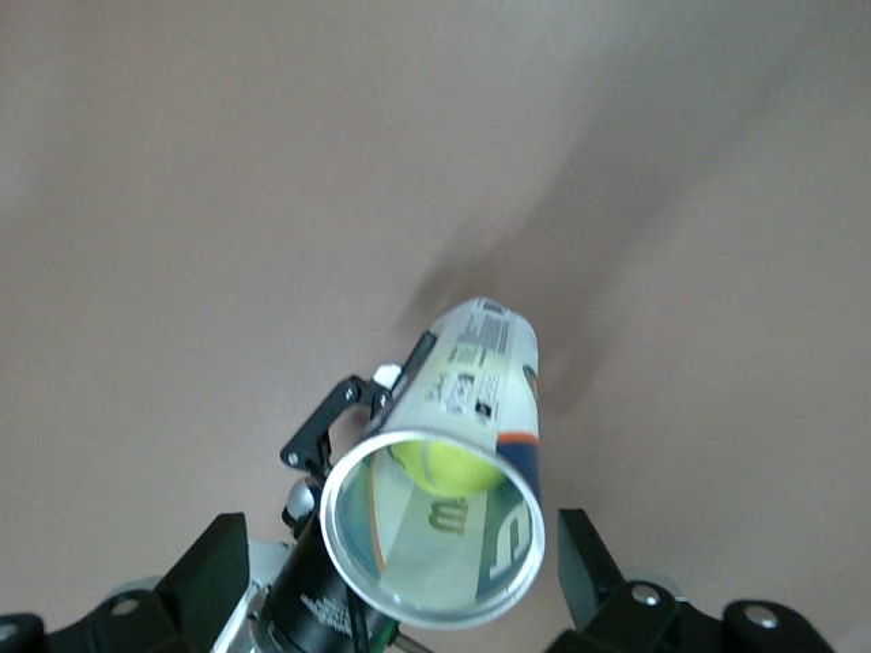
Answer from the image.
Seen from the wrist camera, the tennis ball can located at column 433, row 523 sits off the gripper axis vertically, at three centimetres down.
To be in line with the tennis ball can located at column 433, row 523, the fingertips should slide one centimetre right.
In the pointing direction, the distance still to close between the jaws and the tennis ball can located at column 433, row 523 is six centimetres.
